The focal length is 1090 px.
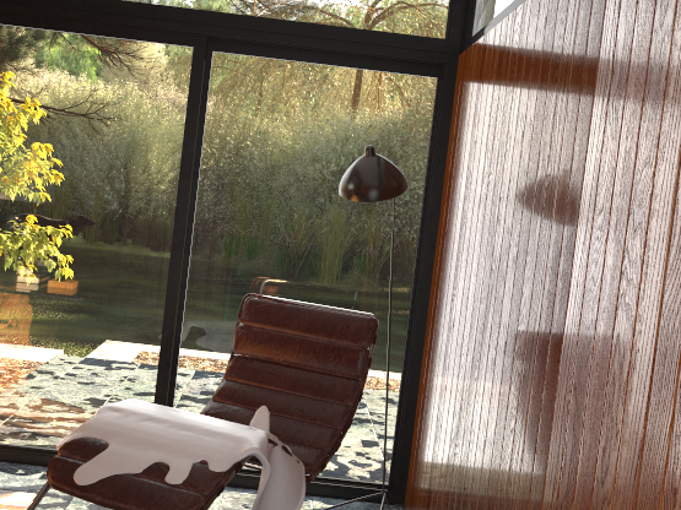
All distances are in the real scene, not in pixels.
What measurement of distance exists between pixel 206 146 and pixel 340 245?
2.37 feet

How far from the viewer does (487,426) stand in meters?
3.15

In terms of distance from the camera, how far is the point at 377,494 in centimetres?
455

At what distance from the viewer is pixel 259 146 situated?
4.71 meters

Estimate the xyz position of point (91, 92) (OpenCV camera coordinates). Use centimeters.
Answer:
(-107, -70, 462)

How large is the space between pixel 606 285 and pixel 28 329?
10.3ft

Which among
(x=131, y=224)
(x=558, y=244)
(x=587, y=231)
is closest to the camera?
(x=587, y=231)

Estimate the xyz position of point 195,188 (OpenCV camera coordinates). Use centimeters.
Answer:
(-63, -29, 470)

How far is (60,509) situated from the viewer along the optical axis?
13.6 feet

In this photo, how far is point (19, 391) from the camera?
468cm

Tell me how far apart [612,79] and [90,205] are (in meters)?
2.90

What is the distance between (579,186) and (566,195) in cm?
11

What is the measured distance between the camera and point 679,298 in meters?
1.75

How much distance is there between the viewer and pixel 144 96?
4.63m

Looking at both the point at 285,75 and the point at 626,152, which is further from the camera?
the point at 285,75

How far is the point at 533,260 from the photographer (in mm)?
2812

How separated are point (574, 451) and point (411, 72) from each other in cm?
275

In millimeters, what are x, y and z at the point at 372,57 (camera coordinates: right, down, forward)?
(137, -853, 4675)

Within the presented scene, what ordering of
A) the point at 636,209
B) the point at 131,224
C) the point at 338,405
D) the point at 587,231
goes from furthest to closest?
1. the point at 131,224
2. the point at 338,405
3. the point at 587,231
4. the point at 636,209

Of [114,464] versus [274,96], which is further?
[274,96]

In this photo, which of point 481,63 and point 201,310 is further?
point 201,310

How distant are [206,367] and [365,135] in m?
1.23

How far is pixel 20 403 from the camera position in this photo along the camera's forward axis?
469cm
